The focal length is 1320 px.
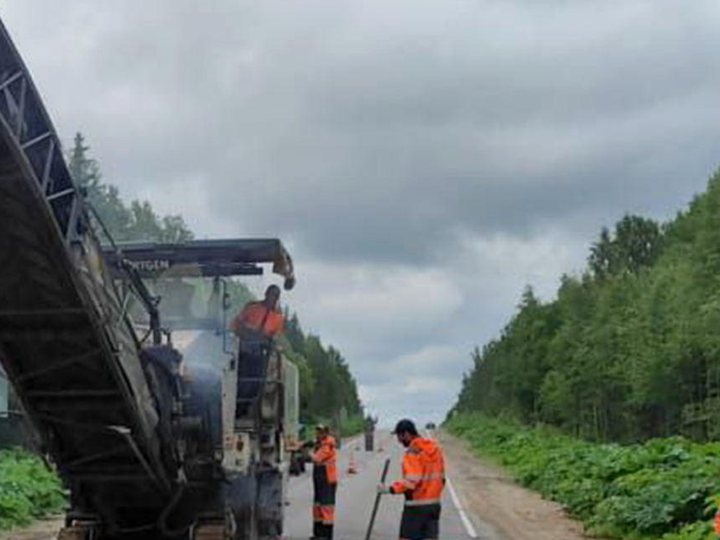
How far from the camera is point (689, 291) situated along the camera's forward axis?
44812 mm

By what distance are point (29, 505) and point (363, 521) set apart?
5.59m

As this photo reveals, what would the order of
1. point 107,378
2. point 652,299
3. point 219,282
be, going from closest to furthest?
point 107,378
point 219,282
point 652,299

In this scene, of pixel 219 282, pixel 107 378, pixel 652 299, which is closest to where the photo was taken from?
pixel 107 378

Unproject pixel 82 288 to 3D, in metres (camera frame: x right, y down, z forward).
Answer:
(-2.34, 0.16, 11.02)

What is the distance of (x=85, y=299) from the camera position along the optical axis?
1110 cm

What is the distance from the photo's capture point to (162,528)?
45.6 feet

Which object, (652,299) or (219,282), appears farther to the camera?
(652,299)

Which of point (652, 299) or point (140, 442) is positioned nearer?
point (140, 442)

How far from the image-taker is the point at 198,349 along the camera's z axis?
550 inches

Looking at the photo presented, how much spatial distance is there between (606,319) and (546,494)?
3057 centimetres

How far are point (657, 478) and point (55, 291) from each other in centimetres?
1225

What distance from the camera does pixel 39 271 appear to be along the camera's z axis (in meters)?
11.0

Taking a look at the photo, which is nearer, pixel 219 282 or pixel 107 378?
pixel 107 378

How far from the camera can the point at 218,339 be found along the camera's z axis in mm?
14273

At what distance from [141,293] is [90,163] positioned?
205 ft

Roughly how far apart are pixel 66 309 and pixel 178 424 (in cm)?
228

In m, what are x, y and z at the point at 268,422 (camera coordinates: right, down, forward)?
(-1.09, 1.82, 15.78)

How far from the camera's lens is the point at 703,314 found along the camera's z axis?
40.9 m

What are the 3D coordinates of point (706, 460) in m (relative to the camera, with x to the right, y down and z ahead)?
(5.04, 2.81, 20.32)

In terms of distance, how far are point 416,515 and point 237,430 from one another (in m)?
2.47

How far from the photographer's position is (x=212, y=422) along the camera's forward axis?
13181 mm

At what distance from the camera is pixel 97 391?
39.2 ft
